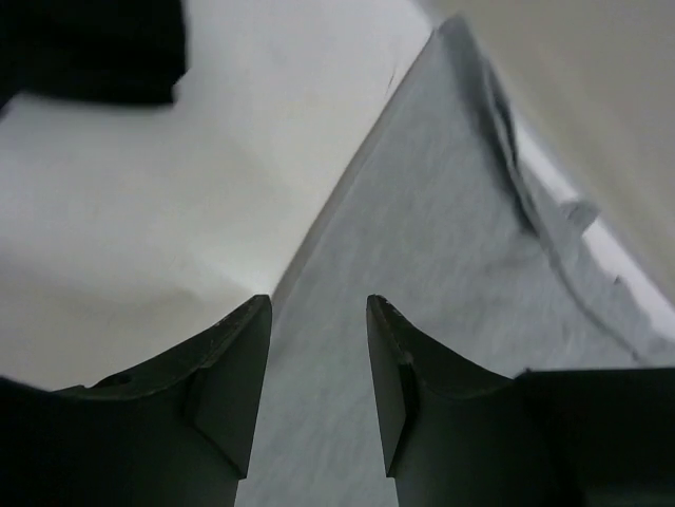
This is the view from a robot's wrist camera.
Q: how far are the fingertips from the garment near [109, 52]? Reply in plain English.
Straight-line range from the fingertips to the garment near [109, 52]: 12.9 cm.

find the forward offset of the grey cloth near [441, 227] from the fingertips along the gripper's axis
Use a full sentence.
In the gripper's forward direction, the gap from the tips to the grey cloth near [441, 227] measures 11.1 cm.

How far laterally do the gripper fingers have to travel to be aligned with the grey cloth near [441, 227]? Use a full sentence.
The left/right gap between the gripper fingers and the grey cloth near [441, 227] measures 8.0 cm to the right.

